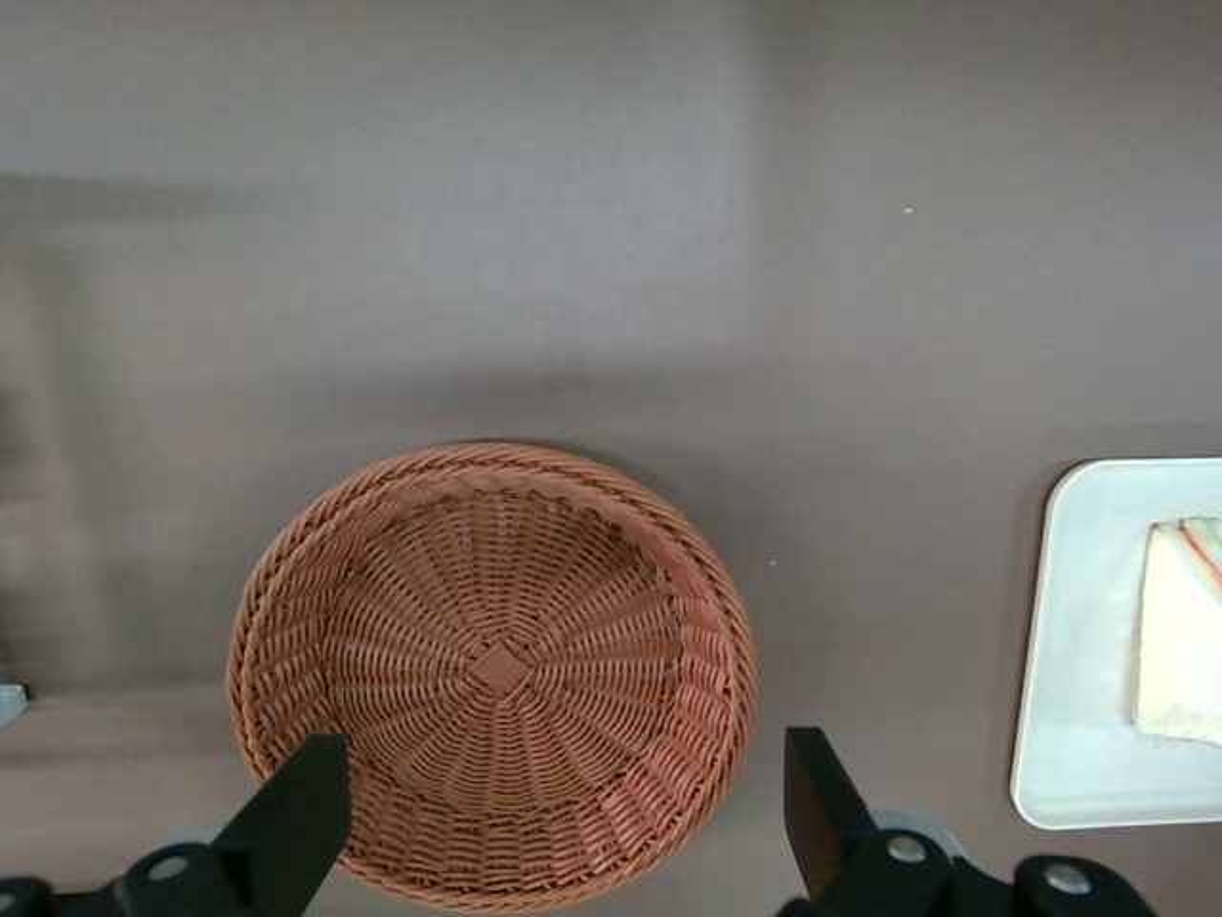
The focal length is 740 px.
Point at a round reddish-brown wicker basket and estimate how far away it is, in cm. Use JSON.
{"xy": [520, 635], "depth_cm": 45.6}
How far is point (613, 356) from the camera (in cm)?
43.6
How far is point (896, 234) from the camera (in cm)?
43.1
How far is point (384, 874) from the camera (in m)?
0.441
